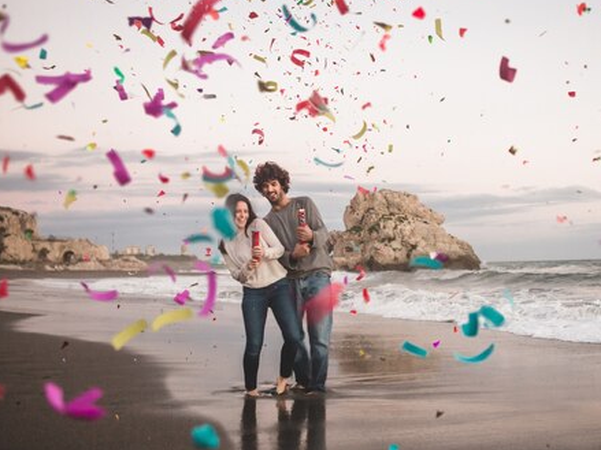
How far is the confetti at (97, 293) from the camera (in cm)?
414.8
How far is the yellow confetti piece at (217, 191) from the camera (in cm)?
370.1
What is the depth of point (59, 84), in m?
3.807
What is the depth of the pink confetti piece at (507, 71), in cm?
546.5
